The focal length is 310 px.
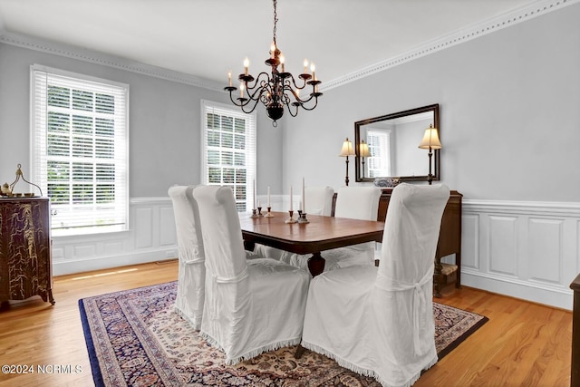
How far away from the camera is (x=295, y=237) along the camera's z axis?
1873 mm

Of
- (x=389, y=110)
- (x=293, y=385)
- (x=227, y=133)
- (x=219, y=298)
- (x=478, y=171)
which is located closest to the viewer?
(x=293, y=385)

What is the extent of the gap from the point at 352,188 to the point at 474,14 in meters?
2.04

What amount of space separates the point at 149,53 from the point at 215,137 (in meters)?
1.49

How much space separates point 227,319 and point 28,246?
2.12 m

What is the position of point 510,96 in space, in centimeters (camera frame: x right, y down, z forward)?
(210, -92, 299)

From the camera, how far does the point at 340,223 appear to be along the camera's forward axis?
2.48 meters

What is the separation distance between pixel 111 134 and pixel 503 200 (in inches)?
180

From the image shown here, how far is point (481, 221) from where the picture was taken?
3211mm

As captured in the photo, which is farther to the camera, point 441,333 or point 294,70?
point 294,70

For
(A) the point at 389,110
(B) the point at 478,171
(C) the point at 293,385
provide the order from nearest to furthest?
(C) the point at 293,385, (B) the point at 478,171, (A) the point at 389,110

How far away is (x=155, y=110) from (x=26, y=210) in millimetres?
2132

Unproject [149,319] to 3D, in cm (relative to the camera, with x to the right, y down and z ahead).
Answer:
(-111, 99, 247)

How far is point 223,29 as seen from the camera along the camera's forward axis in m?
3.27

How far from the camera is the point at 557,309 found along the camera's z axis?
2.70 meters

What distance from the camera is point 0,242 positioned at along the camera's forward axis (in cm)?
265

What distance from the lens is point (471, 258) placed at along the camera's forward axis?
3.29 m

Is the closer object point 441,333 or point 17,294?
point 441,333

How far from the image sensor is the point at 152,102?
4.35 metres

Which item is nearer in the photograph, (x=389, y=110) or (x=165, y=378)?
(x=165, y=378)

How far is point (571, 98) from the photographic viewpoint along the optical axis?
8.73ft

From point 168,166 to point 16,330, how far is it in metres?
2.60

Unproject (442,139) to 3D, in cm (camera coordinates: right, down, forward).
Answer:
(170, -61, 350)
